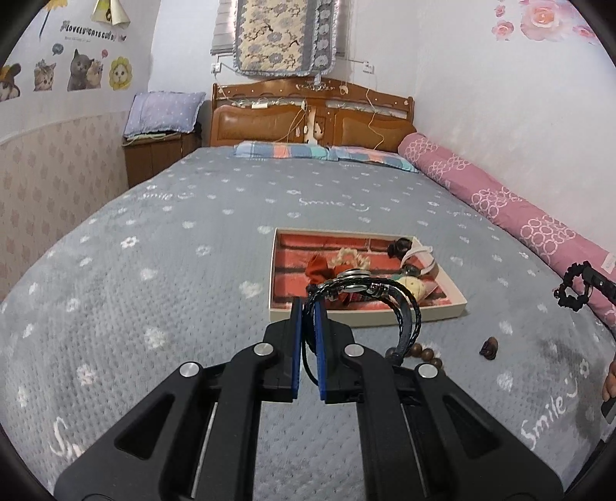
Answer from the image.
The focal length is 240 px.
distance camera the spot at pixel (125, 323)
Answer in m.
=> 0.260 m
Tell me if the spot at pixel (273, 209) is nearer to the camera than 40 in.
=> yes
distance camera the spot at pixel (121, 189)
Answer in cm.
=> 148.5 cm
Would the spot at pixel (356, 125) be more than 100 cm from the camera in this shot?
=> yes
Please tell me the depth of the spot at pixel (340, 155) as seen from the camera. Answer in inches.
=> 60.6 in
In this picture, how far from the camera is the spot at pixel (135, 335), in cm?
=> 25.1 cm
